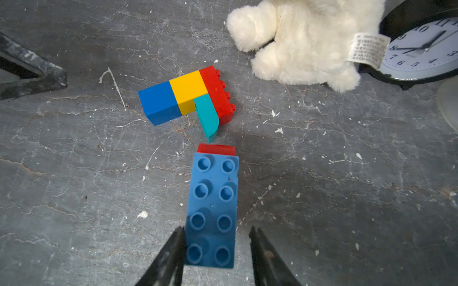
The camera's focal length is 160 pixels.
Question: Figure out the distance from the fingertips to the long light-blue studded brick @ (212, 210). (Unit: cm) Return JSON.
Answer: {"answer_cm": 1.7}

